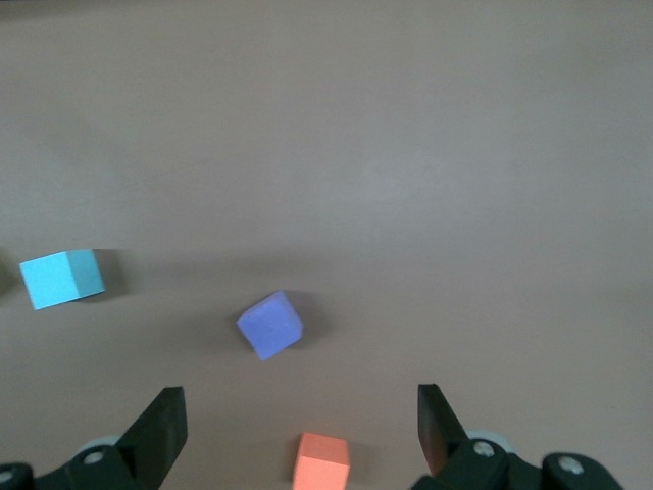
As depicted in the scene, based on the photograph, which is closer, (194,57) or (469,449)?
(469,449)

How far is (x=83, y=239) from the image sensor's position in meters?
0.54

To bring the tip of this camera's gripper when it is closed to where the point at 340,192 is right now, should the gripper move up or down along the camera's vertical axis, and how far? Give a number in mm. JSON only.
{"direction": "up", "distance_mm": 132}

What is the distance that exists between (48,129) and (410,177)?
1.612 feet

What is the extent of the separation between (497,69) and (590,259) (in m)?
0.29

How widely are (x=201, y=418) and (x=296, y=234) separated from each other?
0.960ft

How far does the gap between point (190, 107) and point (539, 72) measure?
46.5 cm

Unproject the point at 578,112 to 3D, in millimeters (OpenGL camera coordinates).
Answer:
(332, 178, -521)

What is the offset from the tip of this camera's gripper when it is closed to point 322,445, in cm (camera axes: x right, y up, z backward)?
(0.2, -21.2, -37.2)

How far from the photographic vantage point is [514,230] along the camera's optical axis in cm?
53.3

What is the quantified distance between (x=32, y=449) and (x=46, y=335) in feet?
0.55

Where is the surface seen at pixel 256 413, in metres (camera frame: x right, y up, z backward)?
(-0.102, -0.235, -0.553)

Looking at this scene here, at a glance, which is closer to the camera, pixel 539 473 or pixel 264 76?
pixel 539 473

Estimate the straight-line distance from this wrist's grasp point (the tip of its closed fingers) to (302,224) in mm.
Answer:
382

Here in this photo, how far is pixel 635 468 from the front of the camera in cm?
55.6

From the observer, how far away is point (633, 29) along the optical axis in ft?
1.69

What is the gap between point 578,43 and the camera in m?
0.52

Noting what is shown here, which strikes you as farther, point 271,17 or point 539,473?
point 271,17

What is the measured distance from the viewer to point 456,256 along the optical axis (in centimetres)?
53.6

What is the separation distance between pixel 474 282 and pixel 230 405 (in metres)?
0.38

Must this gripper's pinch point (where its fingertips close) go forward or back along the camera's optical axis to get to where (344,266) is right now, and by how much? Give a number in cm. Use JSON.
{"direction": "forward", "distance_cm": 37.4}

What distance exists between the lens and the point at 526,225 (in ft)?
1.75

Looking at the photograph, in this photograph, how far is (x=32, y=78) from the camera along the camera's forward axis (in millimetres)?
522

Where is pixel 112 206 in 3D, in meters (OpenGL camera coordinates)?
(-0.294, 0.054, -0.534)

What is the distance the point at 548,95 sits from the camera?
20.47 inches
